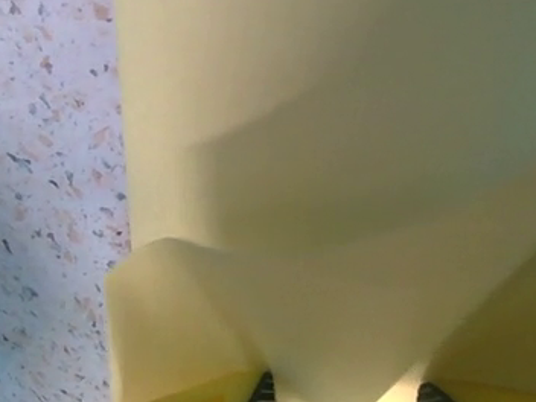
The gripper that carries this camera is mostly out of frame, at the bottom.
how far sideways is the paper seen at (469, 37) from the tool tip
Right by 0.012 meters
